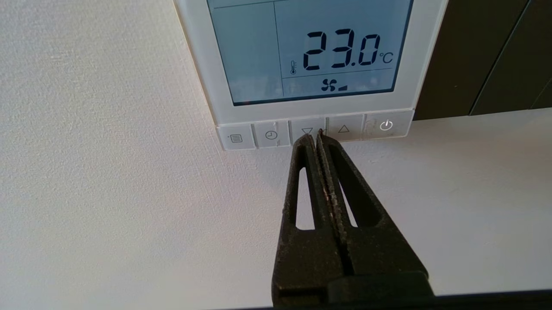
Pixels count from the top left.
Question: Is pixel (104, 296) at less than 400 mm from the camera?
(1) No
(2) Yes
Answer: (2)

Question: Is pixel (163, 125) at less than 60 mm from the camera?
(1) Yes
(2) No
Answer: (2)

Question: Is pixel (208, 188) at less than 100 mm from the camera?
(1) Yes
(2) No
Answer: (2)

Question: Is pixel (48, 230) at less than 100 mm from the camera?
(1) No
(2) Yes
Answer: (1)

